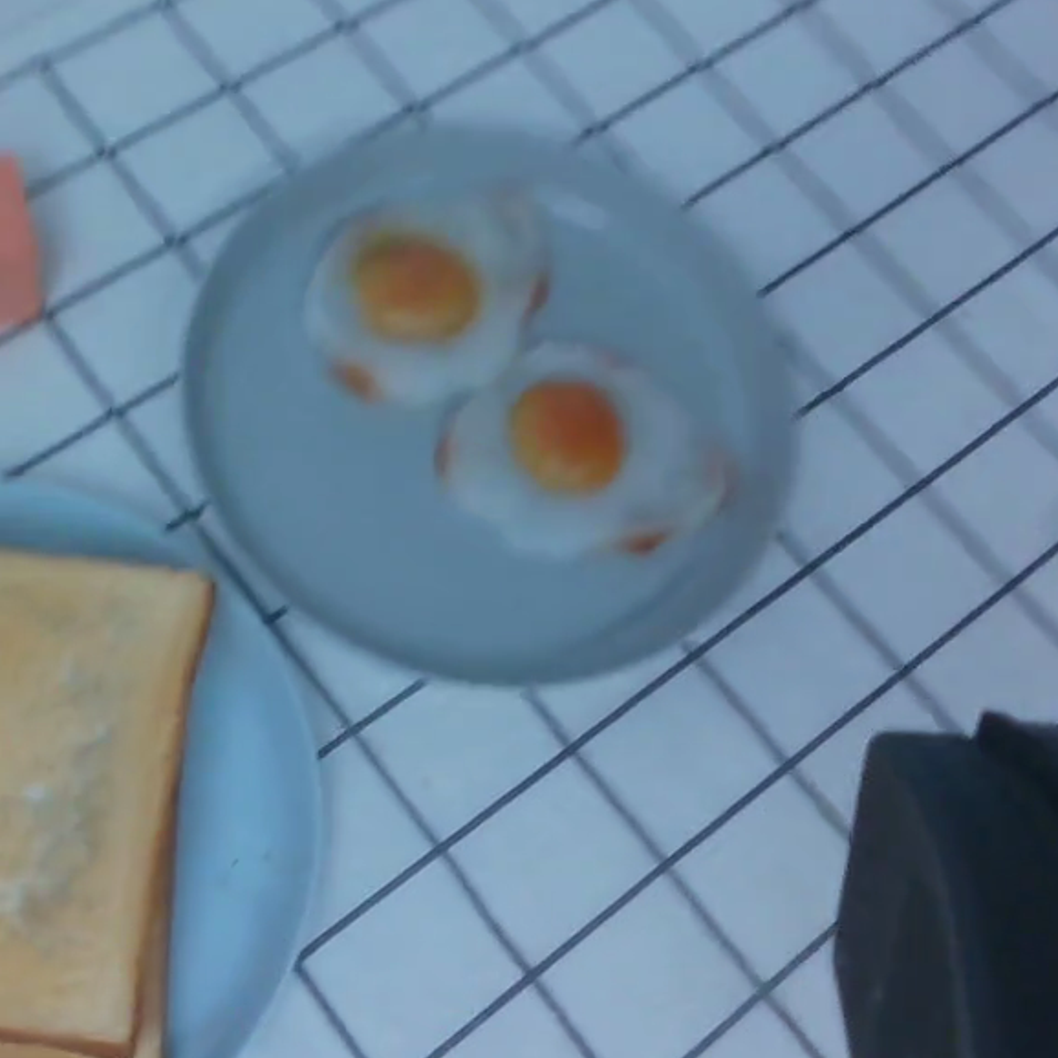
[request] Determine the physical width of the grey plate located at [385, 564]. Measure in millimetres. Just the number.
[reply] 199
[request] The grey plate located at [385, 564] is how far from the camera? Measure in millimetres. Just the number.
[reply] 508
